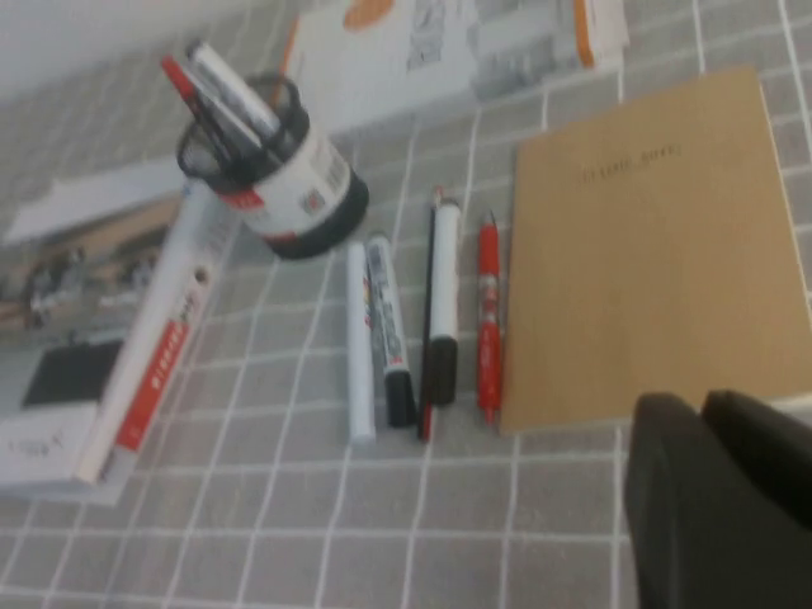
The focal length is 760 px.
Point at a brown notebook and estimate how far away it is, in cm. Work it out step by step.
Position in the image: (647, 242)
Edge pixels: (509, 265), (791, 228)
Size in the image = √((791 - 509)² + (265 - 228)²) = 284 px
True size ≈ 13.9 cm
Distance = focal length × true size / size in the image = 760 × 13.9 / 284 = 37.2 cm
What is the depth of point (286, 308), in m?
0.51
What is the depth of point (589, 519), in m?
0.34
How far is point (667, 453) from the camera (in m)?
0.09
